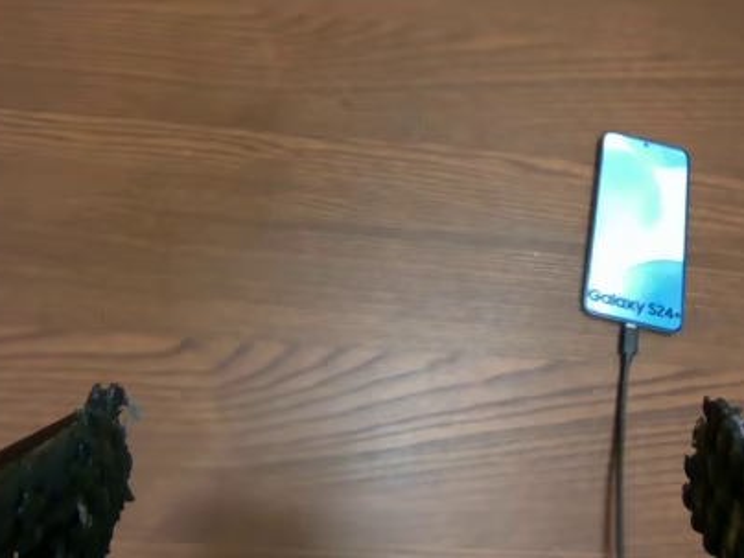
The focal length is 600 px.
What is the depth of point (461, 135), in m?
0.484
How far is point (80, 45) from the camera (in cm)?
47.2
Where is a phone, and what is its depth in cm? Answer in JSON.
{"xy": [634, 275], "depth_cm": 44.8}
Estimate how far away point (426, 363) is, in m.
0.412
